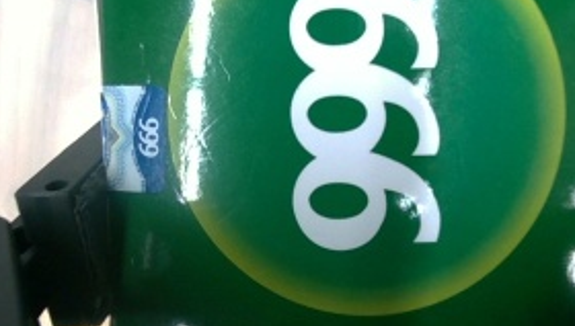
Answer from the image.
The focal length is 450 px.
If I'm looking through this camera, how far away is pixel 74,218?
0.069 m.
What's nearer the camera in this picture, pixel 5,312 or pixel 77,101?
Pixel 5,312.
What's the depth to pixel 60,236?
0.071 m.
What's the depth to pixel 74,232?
0.070 m.
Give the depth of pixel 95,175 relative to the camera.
0.074 m.
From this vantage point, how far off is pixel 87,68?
0.145 m.
